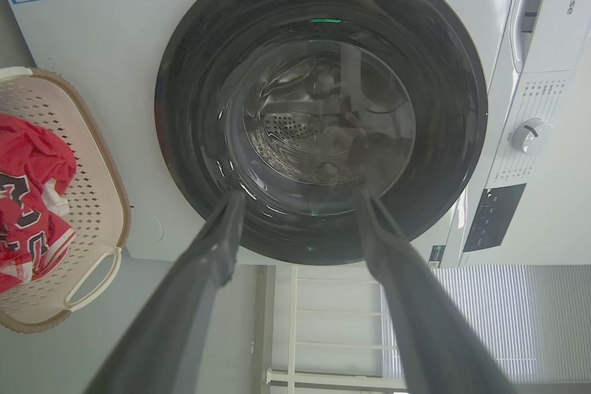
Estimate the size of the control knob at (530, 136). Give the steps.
Physical size ≈ 5.7 cm
Opposite edges: (523, 154), (538, 118)
Apparent size = √((538 − 523)² + (154 − 118)²) = 39 px
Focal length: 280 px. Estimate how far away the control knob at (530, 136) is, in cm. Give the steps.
Distance from the camera = focal length × physical size / apparent size = 280 × 5.7 / 39 = 40.9 cm
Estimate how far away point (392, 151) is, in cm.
47.7
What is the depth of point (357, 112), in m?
0.465
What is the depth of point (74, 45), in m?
0.412
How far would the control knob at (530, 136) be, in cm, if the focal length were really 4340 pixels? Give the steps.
Distance from the camera = focal length × physical size / apparent size = 4340 × 5.7 / 39 = 634.3 cm
